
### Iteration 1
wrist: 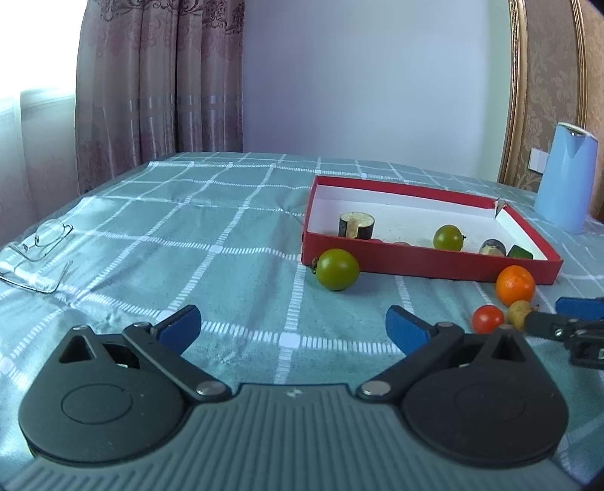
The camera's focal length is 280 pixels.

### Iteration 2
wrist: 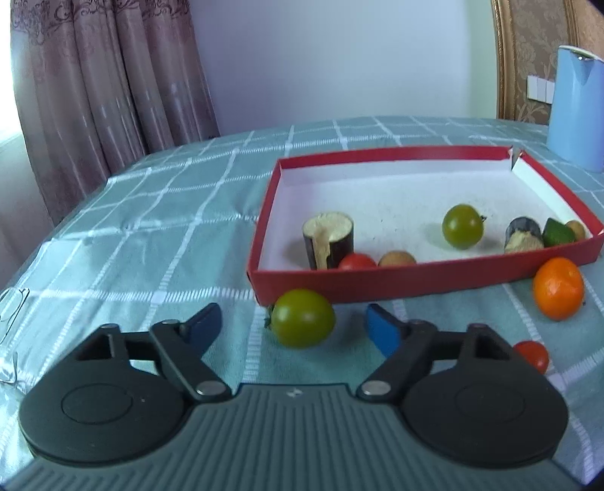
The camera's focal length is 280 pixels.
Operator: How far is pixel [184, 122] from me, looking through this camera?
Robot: about 108.3 cm
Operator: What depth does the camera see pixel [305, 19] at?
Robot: about 84.8 cm
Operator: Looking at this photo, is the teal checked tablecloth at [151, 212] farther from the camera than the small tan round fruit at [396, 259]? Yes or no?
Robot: yes
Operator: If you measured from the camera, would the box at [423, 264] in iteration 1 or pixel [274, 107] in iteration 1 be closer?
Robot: the box at [423, 264] in iteration 1
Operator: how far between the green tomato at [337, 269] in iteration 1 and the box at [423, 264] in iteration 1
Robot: about 8.8 cm
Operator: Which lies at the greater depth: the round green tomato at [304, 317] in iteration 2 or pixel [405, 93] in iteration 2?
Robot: pixel [405, 93] in iteration 2
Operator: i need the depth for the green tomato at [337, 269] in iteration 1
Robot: about 21.7 cm
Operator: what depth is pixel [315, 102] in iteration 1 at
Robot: about 115.8 cm
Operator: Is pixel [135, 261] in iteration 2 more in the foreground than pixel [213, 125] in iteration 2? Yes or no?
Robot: yes
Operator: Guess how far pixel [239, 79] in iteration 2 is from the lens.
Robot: about 107.4 cm
